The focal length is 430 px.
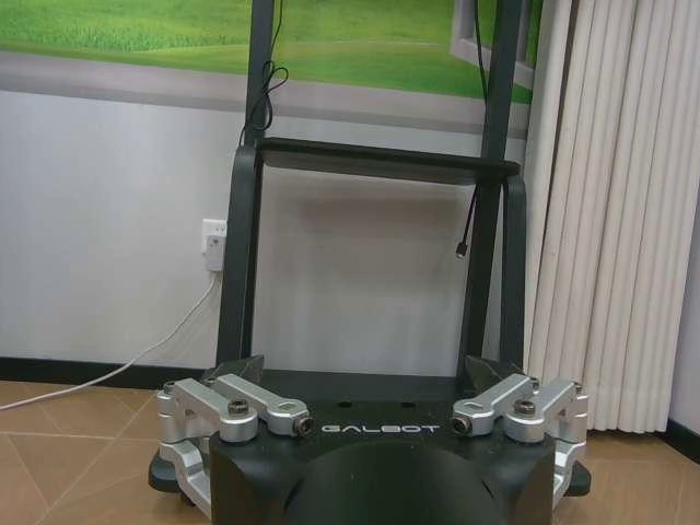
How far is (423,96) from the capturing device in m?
1.01

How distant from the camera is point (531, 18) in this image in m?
1.01

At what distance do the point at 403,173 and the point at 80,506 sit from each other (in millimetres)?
787

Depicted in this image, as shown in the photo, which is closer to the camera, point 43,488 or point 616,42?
point 43,488

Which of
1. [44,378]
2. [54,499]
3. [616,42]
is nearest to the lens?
[54,499]

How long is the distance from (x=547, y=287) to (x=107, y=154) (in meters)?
1.04

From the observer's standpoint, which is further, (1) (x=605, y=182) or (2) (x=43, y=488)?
(1) (x=605, y=182)

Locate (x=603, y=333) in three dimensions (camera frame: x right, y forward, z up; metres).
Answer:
(0.578, 0.956, -0.151)

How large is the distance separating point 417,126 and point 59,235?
887mm

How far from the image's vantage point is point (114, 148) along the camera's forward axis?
988 mm

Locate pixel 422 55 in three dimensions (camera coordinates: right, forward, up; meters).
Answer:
(0.181, 1.003, 0.495)

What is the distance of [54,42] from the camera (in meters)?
0.95

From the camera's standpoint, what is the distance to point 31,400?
0.94m

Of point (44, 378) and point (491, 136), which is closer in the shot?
point (491, 136)

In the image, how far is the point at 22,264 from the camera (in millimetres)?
1006

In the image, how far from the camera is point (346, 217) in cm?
103.7

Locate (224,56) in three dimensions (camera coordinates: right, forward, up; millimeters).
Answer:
(-277, 977, 481)

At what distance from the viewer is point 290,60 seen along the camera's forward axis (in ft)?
3.24

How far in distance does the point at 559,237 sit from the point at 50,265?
1.17 meters

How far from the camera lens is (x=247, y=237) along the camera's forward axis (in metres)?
0.76

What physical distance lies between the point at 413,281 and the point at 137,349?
0.70 metres

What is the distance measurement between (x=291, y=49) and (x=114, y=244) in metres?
0.62

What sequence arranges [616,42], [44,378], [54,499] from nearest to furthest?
[54,499] < [616,42] < [44,378]
